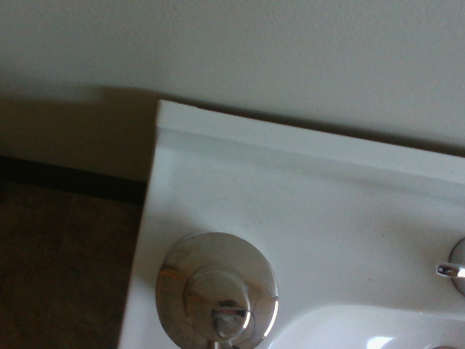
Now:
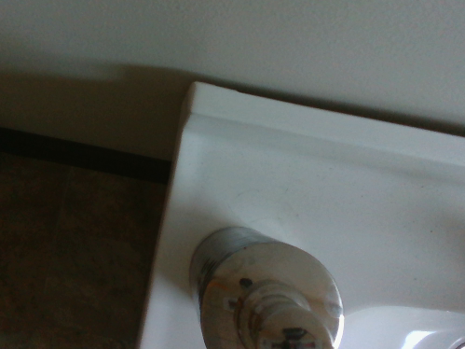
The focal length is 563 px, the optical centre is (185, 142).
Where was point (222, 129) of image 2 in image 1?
[190, 143]
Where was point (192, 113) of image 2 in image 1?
[159, 128]
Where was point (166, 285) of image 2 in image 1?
[143, 286]
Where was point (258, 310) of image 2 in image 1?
[196, 283]
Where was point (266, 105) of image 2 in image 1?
[227, 121]
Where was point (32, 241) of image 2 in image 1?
[36, 267]
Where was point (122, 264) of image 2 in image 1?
[124, 289]
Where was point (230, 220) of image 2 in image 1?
[200, 226]
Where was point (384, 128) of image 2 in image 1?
[332, 140]
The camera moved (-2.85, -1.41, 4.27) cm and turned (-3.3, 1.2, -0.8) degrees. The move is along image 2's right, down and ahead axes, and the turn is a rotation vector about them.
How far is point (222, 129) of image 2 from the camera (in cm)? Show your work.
Match in image 1: (190, 143)
Lens distortion: small
Without the rotation = (190, 143) rotated by (3.3, -1.2, 0.8) degrees = (178, 111)
Disparity in x = 178 - 222 = -44 px
Pixels from centre = 178 - 185 = -7 px
Depth = (focal length * move right - pixels from centre * move ahead) / disparity = (563 * (-2.85) - (-7) * 4.27) / (-44) = (-1604.55 - (-29.89)) / (-44) = -1574.66 / (-44) = 35.8 cm
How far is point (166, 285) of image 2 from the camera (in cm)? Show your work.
Match in image 1: (143, 286)
Lens distortion: small
Without the rotation = (143, 286) rotated by (3.3, -1.2, 0.8) degrees = (130, 251)
Disparity in x = 130 - 166 = -36 px
Pixels from centre = 130 - 185 = -55 px
Depth = (focal length * move right - pixels from centre * move ahead) / disparity = (563 * (-2.85) - (-55) * 4.27) / (-36) = (-1604.55 - (-234.85)) / (-36) = -1369.7 / (-36) = 38.0 cm
